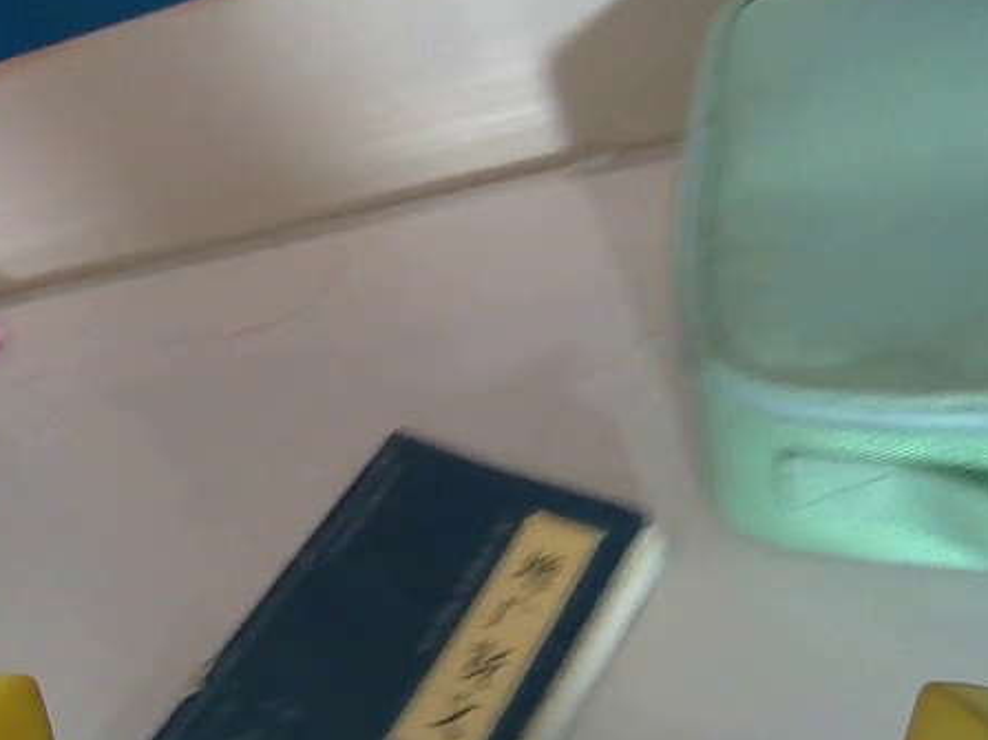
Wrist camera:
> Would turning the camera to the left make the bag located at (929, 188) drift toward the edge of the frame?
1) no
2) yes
2
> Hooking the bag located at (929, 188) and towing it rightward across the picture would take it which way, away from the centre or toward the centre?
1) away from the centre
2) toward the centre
1
